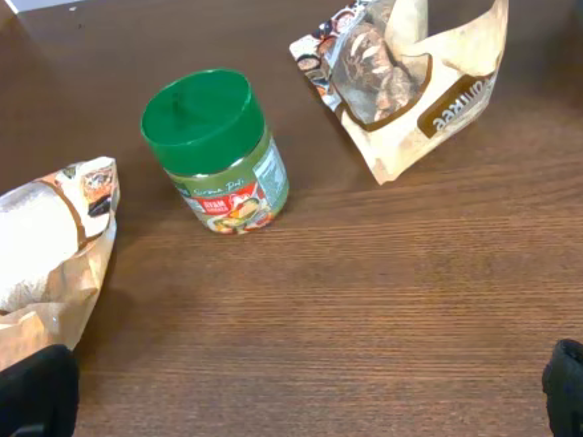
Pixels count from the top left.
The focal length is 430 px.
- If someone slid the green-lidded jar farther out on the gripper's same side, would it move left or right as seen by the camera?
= left
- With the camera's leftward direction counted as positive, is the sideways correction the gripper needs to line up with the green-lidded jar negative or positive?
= positive
